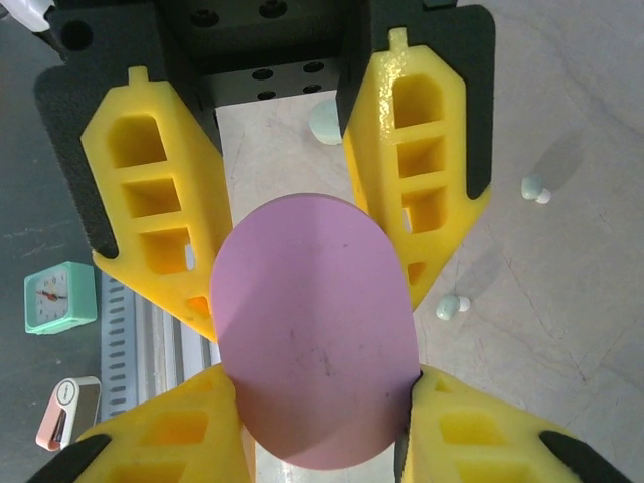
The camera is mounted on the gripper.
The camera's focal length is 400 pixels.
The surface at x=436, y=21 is eleven inches above the table.
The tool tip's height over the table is ten inches.
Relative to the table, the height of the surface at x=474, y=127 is ten inches.
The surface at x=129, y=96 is eleven inches above the table.
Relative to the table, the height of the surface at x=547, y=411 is zero inches.
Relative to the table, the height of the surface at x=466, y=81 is ten inches.
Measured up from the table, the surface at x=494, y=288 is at zero inches.
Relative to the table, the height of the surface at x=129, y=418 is eleven inches.
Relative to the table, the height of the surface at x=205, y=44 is eleven inches.
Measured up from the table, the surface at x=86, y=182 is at eleven inches.
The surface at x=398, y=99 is ten inches above the table.
